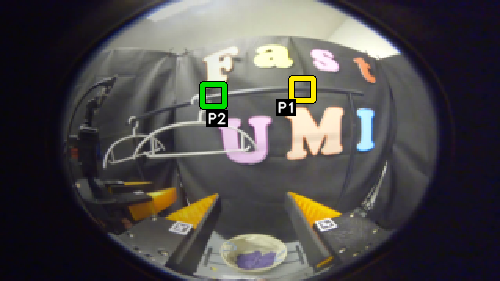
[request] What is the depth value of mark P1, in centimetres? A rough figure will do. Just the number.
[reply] 30
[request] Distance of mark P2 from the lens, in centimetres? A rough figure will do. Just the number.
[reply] 32
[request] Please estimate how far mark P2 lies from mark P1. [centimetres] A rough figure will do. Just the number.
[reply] 26
